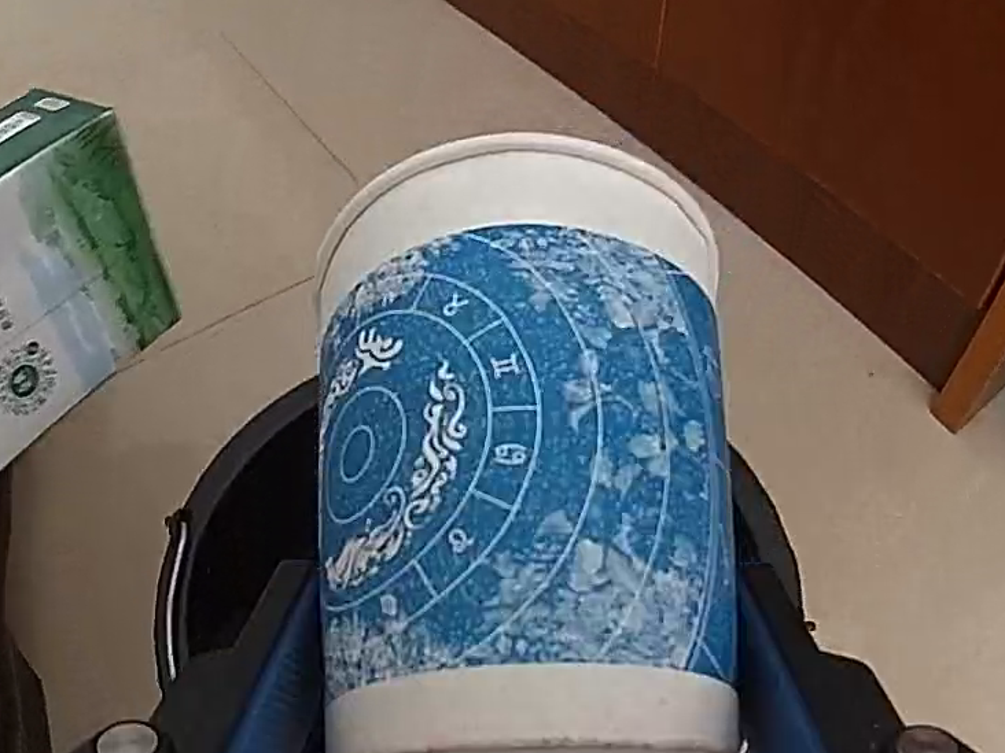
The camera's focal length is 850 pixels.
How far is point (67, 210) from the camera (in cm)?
13.7
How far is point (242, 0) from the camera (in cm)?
110.6
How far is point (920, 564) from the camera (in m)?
0.566
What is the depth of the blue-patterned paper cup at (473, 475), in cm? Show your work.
Physical size ≈ 5.5 cm
Edge pixels: (321, 480), (728, 469)
Apparent size = √((728 - 321)² + (480 - 469)²) = 407 px
Distance from the camera = focal length · physical size / apparent size = 850 · 5.5 / 407 = 11.5 cm
